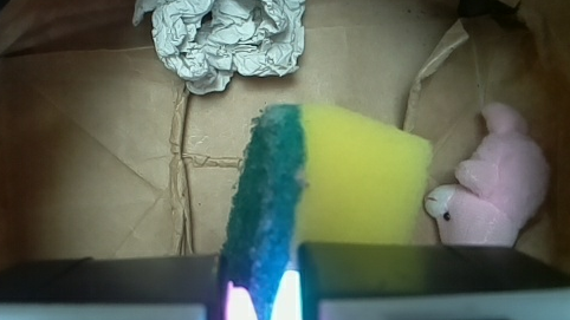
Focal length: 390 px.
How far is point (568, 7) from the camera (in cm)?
12.6
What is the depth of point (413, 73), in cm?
19.8
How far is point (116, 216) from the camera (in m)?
0.185
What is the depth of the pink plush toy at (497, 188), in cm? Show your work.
Actual size ≈ 4.2 cm
Endpoints: (460, 164), (535, 213)
Size in the image = √((535 − 460)² + (213 − 164)²) = 90 px
Depth = focal length × actual size ÷ size in the image = 390 × 4.2 ÷ 90 = 18.2 cm
